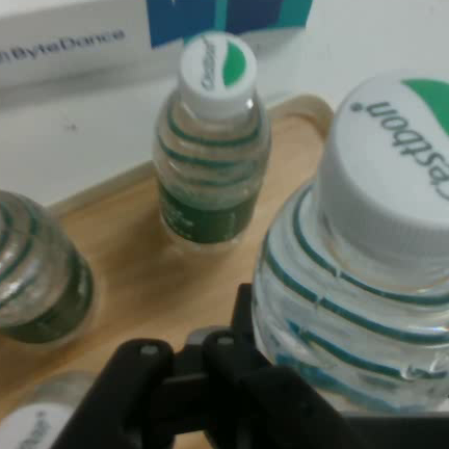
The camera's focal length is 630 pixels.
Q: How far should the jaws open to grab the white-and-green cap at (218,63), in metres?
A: 0.031 metres
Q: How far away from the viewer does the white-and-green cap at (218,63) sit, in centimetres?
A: 25.0 centimetres
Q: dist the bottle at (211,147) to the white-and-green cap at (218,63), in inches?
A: 1.6 inches
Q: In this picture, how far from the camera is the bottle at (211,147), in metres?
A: 0.276 metres
